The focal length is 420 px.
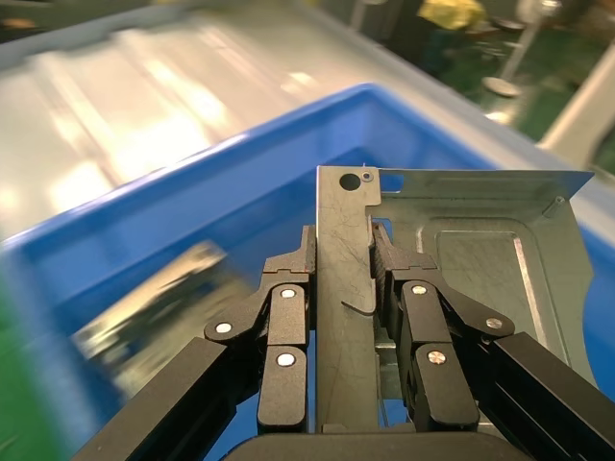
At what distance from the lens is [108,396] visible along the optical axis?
0.274 m

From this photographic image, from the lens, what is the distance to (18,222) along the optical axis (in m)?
0.364

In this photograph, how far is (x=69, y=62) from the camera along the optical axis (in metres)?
0.535

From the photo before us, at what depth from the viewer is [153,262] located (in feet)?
1.154

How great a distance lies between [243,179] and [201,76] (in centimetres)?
23.0

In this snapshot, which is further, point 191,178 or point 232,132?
point 232,132

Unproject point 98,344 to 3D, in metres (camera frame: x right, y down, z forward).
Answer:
(-0.145, 0.079, 0.294)

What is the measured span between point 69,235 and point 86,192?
120 millimetres

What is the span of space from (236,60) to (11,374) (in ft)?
1.622

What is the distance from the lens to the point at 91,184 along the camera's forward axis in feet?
1.341

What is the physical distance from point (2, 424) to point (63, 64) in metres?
0.440

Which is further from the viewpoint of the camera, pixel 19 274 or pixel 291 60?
pixel 291 60

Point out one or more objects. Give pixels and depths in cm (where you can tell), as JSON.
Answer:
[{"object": "silver bracket", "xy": [479, 240]}, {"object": "blue tray", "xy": [200, 192], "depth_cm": 35.0}]

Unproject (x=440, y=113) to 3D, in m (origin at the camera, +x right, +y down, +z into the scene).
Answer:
(0.170, -0.149, 0.529)

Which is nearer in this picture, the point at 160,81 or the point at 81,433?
the point at 81,433

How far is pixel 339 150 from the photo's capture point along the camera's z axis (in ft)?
1.394

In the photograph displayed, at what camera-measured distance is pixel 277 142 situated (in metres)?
0.371

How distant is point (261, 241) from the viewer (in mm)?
397
